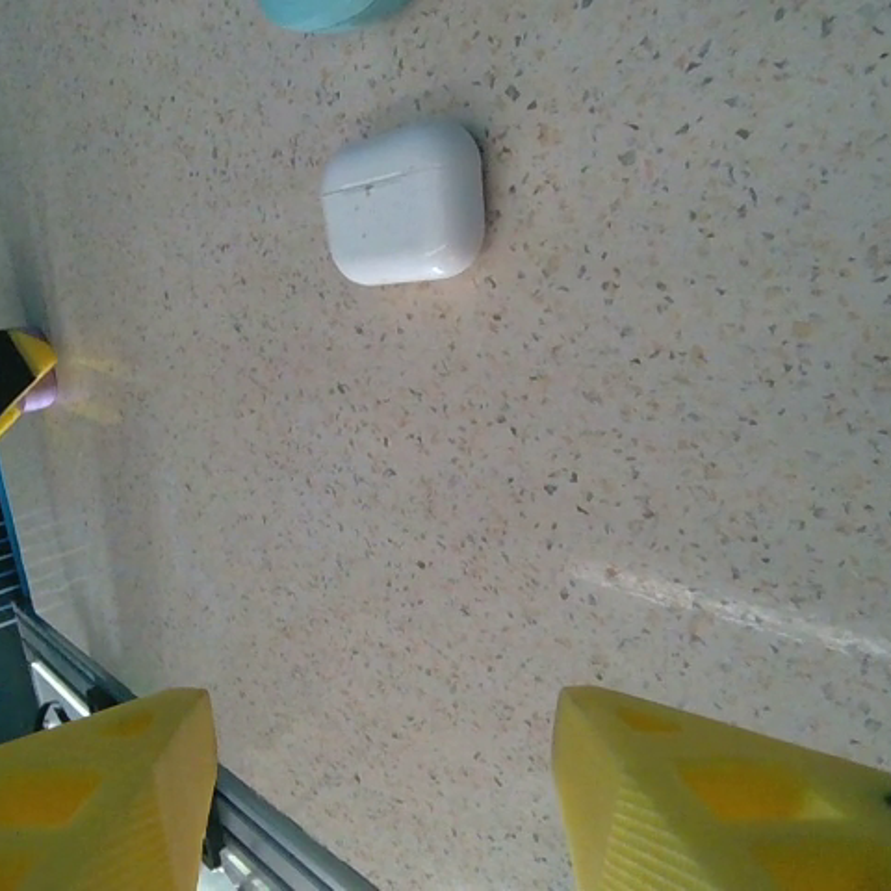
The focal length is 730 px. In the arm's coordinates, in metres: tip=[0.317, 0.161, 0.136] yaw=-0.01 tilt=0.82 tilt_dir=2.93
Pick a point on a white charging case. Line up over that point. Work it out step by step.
White charging case: pixel (403, 193)
Where the gripper would land: (759, 482)
Offset right in the image: about -0.100 m
Offset up in the image: about 0.069 m
Image right, in the arm's axes = (cos(yaw), sin(yaw)) = (cos(-0.01), sin(-0.01)) = (1.000, -0.010)
Image up, in the arm's axes = (-sin(yaw), cos(yaw)) = (0.010, 1.000)
Move = offset right * image right + offset up * image up = -0.100 * (1.000, -0.010) + 0.069 * (0.010, 1.000) = (-0.099, 0.070) m
Goal = tip + move = (0.317, 0.161) + (-0.099, 0.070) = (0.218, 0.231) m
Distance to move = sqrt((-0.099)^2 + 0.070^2) = 0.121 m
Lined up before the move (within 0.02 m)? 0.121 >= 0.02, so no
